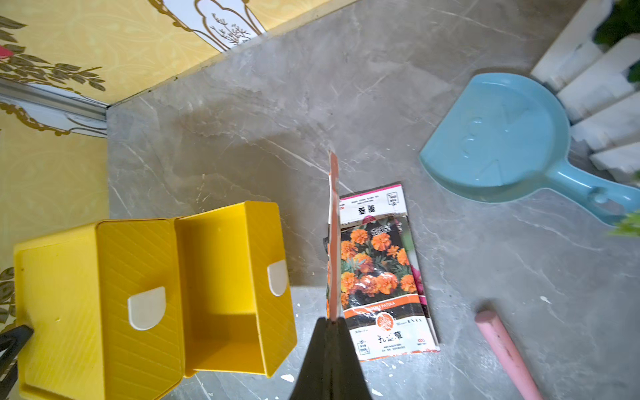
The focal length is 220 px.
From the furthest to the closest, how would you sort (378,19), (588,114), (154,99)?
(154,99)
(378,19)
(588,114)

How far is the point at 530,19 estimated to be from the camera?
27.4 cm

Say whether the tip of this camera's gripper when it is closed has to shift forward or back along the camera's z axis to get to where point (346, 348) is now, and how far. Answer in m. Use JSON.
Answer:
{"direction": "back", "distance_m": 0.019}

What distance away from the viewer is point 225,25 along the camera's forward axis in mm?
424

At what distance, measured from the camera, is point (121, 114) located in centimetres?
60.6

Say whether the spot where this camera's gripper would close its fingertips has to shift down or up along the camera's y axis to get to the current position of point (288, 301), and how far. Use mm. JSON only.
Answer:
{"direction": "down", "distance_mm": 76}

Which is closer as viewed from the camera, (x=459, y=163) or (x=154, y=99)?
(x=459, y=163)

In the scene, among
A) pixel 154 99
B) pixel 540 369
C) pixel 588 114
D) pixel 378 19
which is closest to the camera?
pixel 588 114

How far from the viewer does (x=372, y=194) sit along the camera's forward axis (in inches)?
13.41

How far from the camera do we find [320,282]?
0.376 metres

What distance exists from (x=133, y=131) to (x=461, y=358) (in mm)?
821

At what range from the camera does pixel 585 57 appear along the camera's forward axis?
20.7 cm

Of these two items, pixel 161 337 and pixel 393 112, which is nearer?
pixel 161 337

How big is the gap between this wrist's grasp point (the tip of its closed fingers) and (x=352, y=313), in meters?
0.270

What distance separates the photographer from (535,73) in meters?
0.261

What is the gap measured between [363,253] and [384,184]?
10.1cm

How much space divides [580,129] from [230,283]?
47.5 centimetres

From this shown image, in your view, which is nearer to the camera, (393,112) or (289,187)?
(393,112)

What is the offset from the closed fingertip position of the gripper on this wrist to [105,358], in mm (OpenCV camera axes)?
(-208, 89, 117)

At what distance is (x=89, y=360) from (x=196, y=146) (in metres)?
0.378

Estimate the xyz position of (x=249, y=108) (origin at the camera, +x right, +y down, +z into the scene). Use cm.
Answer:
(-14.7, -16.9, 43.9)

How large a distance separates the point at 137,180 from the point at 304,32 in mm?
531

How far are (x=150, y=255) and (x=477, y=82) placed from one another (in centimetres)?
45.0

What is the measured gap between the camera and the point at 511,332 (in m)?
0.275

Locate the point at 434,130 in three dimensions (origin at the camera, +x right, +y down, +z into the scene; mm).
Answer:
(153, -91, 313)

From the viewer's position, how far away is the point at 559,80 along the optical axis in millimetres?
243

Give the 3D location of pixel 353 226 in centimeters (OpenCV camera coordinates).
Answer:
(4.5, 3.7, 35.3)
